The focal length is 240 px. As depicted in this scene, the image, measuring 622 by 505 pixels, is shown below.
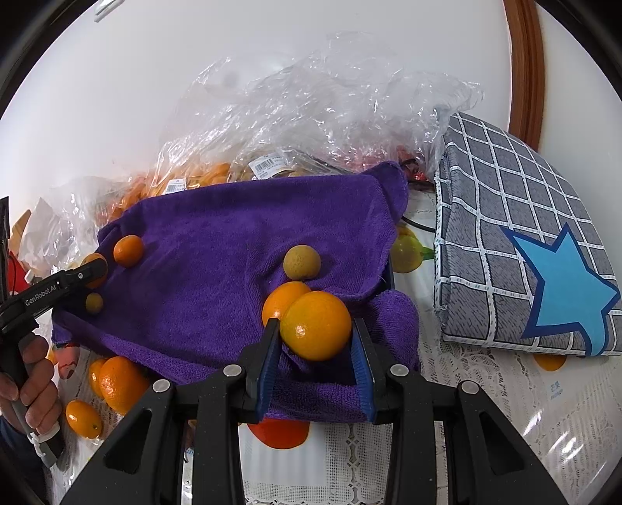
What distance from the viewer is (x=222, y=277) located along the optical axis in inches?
7.62

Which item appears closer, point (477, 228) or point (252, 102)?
point (477, 228)

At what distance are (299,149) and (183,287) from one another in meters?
0.21

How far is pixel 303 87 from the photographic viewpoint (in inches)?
10.18

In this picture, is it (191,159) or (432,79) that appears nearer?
(432,79)

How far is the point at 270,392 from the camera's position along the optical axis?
0.08 metres

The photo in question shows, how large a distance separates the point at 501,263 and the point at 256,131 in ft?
1.11

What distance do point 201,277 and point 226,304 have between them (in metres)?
0.04

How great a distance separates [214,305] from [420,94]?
27.9cm

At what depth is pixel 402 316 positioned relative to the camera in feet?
0.38

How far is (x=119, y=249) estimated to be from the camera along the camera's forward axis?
20.7cm

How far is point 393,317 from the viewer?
0.389 ft

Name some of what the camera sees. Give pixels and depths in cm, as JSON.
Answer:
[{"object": "paler orange", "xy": [316, 325], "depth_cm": 10.1}]

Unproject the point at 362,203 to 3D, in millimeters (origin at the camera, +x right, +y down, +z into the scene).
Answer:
(44, -58, 221)

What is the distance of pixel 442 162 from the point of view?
0.701 ft

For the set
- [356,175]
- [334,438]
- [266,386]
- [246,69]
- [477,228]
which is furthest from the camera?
[246,69]

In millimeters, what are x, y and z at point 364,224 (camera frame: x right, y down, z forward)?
(44, -36, 212)

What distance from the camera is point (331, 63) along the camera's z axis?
0.17 m
